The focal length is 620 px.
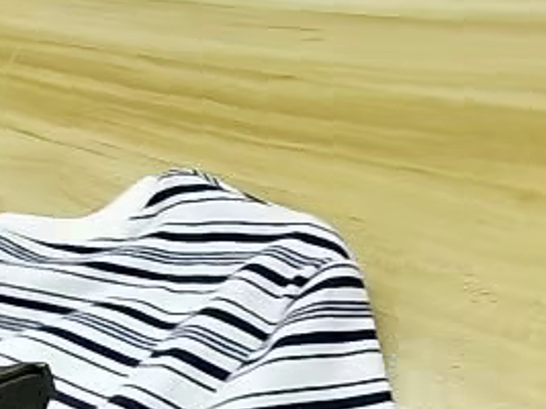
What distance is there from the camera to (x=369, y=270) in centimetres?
21.7

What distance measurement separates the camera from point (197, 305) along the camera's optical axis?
0.221 meters

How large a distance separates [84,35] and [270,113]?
18.9cm

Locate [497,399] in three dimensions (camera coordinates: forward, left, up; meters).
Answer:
(0.163, -0.063, -0.054)

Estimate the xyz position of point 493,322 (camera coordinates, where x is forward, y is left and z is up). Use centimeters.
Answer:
(18.5, -6.8, -3.6)

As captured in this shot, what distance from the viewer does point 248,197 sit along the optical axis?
0.829 ft

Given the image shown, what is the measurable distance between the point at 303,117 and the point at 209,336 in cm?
13.7

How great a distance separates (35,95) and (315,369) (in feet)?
0.967

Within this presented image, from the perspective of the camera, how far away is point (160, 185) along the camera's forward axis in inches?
10.89

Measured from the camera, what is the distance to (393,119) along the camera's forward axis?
0.937ft

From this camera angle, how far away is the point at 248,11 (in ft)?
1.356

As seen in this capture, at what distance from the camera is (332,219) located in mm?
244

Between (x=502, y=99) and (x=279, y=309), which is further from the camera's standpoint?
(x=502, y=99)

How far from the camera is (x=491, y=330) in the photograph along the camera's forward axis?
0.183m

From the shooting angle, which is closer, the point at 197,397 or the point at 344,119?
the point at 197,397

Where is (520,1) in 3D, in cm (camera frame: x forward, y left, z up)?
(33.3, -12.5, 10.0)

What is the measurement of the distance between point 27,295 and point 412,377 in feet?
0.518

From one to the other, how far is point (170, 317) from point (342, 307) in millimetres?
66

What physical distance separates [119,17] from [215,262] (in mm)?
277

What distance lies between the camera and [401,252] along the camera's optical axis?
0.220 meters

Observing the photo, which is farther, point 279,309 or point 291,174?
point 291,174
